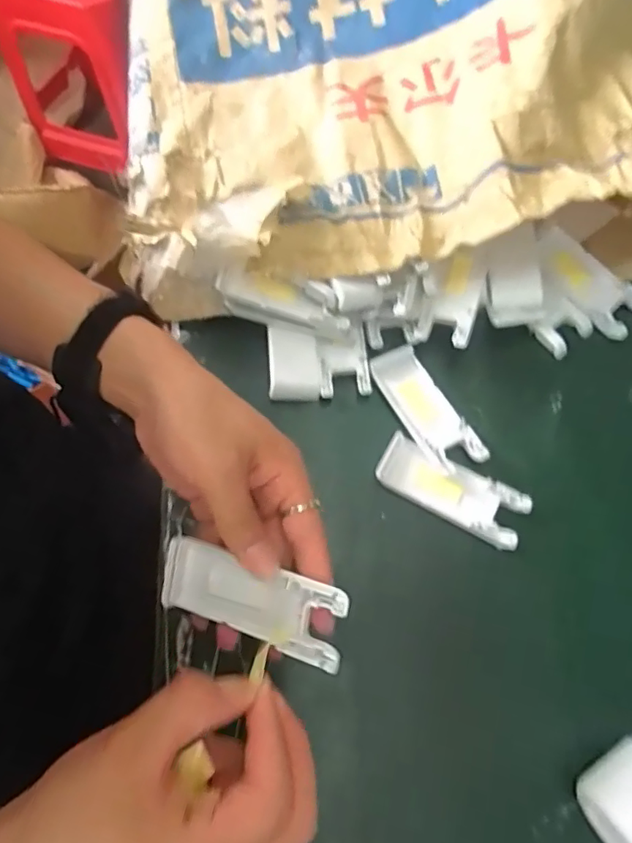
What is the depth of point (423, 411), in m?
0.415
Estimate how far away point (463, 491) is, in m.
0.395
